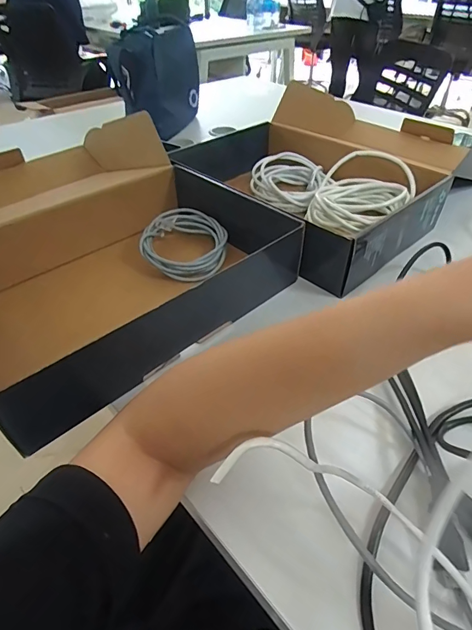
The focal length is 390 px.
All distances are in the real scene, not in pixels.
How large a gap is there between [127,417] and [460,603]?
0.770 feet

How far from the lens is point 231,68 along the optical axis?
8.119ft

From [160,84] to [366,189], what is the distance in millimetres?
514

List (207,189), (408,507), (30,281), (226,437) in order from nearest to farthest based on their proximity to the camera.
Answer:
1. (226,437)
2. (408,507)
3. (30,281)
4. (207,189)

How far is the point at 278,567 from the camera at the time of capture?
0.840 ft

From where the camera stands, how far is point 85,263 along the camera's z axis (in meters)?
0.51

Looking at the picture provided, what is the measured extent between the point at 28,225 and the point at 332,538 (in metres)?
0.43

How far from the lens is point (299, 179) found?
682 millimetres

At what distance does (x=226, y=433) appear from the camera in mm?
233

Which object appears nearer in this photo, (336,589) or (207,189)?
(336,589)

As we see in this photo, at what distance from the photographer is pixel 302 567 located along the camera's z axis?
0.833 feet

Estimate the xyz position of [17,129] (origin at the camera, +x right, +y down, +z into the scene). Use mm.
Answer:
(-611, -521, 1099)

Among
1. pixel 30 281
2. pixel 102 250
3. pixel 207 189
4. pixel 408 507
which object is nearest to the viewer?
pixel 408 507

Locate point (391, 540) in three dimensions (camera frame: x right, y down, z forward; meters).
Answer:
(0.105, 0.152, 0.265)

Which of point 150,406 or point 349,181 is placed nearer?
point 150,406

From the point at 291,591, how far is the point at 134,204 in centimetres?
47.4

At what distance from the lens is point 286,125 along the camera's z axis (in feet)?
2.36

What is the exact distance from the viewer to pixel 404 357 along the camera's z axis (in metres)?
0.18

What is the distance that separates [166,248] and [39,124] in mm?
906

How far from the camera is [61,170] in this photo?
0.76 meters

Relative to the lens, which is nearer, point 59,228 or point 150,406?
point 150,406

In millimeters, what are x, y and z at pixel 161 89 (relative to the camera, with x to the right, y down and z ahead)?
(-156, -475, 827)

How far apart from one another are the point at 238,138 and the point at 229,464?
24.42 inches
